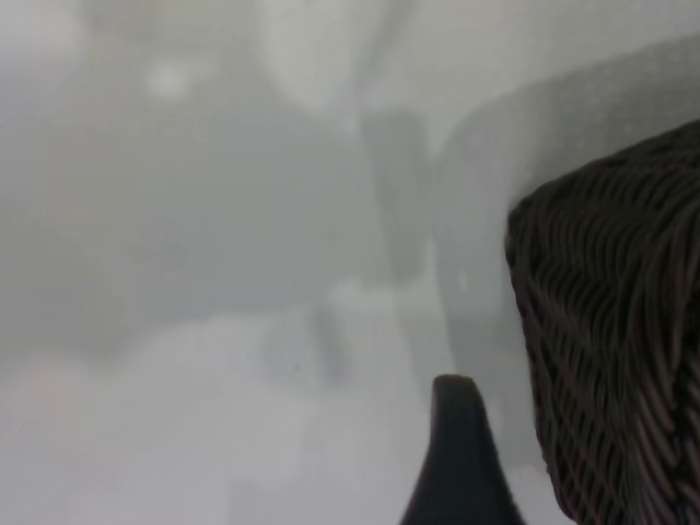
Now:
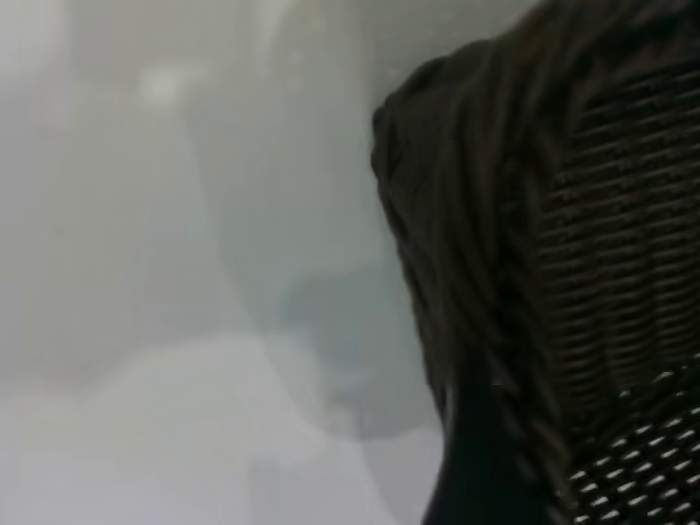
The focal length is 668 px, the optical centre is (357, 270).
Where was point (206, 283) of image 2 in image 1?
[426, 303]
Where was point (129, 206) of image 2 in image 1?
[385, 235]
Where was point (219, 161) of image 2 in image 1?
[455, 206]
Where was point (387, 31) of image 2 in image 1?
[596, 115]
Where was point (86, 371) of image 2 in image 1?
[328, 364]
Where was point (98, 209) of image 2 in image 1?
[364, 235]
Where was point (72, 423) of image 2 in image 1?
[309, 406]
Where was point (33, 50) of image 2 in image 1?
[346, 109]
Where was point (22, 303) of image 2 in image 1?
[296, 303]
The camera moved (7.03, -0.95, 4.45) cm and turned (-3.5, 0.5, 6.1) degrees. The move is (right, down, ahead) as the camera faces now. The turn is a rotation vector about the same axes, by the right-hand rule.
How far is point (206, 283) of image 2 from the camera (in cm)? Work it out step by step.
Same point in image 1: (426, 303)
Lens distortion: small
Without the rotation = (426, 303) rotated by (3.5, -0.5, -6.1) degrees = (421, 255)
Shift in x = 421 - 206 = 215 px
Pixels from centre = 421 - 357 = 64 px
Depth = (focal length · move right - pixels from centre · move ahead) / shift = (668 · 7.03 - 64 · 4.45) / 215 = (4696.04 - 284.8) / 215 = 4411.24 / 215 = 20.5 cm
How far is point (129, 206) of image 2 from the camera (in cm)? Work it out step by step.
Same point in image 1: (385, 235)
Lens distortion: small
Without the rotation = (385, 235) rotated by (3.5, -0.5, -6.1) degrees = (373, 192)
Shift in x = 373 - 129 = 244 px
Pixels from centre = 373 - 357 = 16 px
Depth = (focal length · move right - pixels from centre · move ahead) / shift = (668 · 7.03 - 16 · 4.45) / 244 = (4696.04 - 71.2) / 244 = 4624.84 / 244 = 19.0 cm
